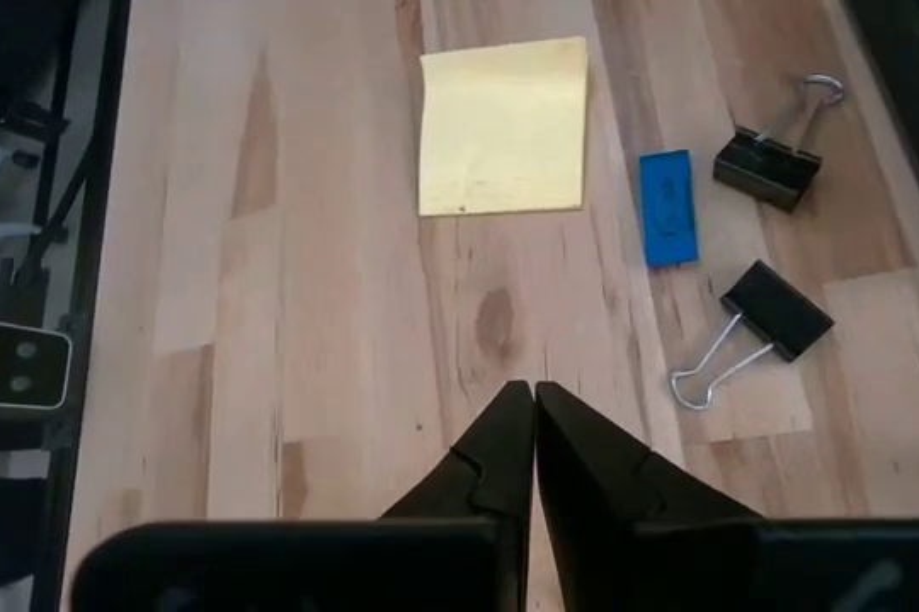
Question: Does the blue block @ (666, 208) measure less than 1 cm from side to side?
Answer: Nope.

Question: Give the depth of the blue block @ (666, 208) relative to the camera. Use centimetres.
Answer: 21.5

